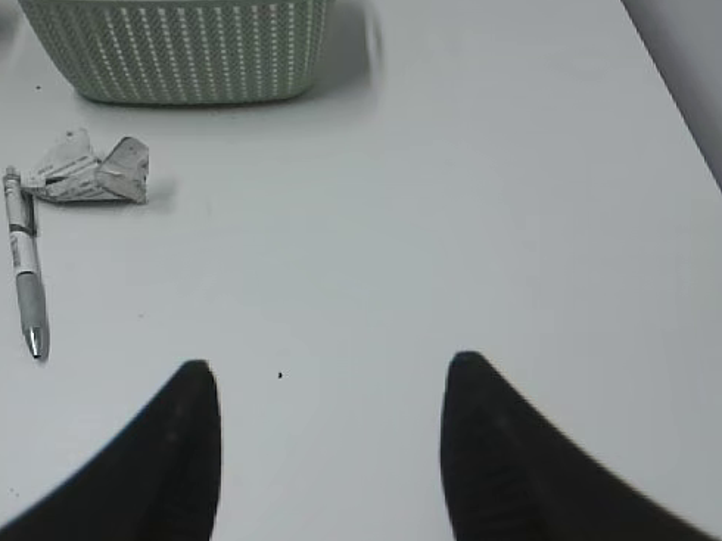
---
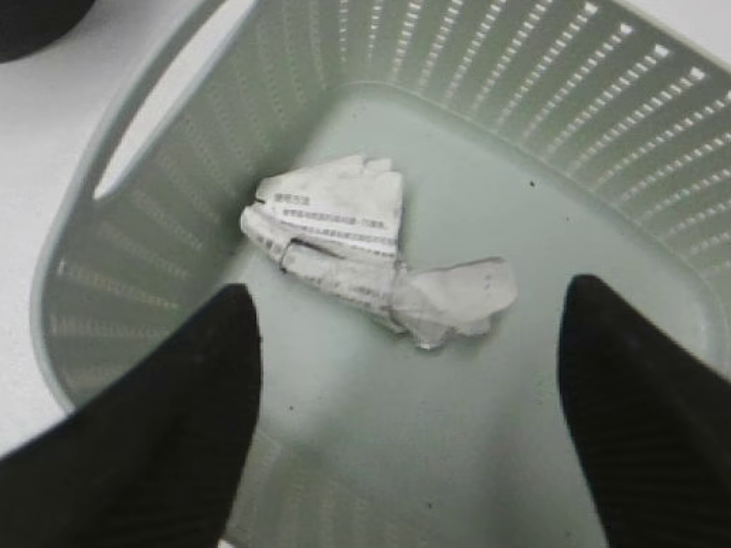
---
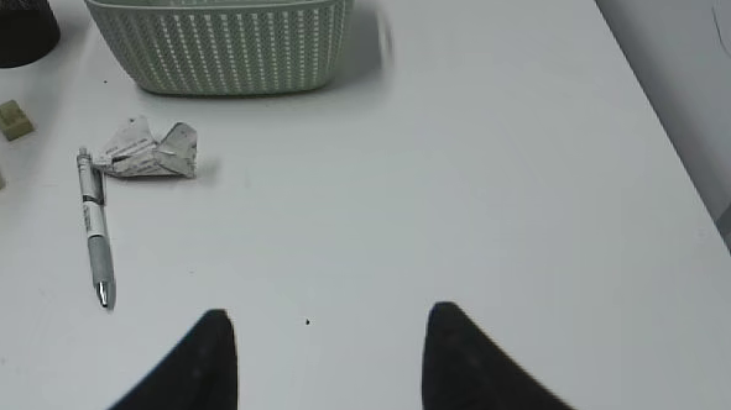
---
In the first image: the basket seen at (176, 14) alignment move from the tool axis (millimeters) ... left: 87, then up: 27
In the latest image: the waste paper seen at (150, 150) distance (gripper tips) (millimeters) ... 359
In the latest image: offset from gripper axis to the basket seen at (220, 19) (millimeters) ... left: 72, then up: 27
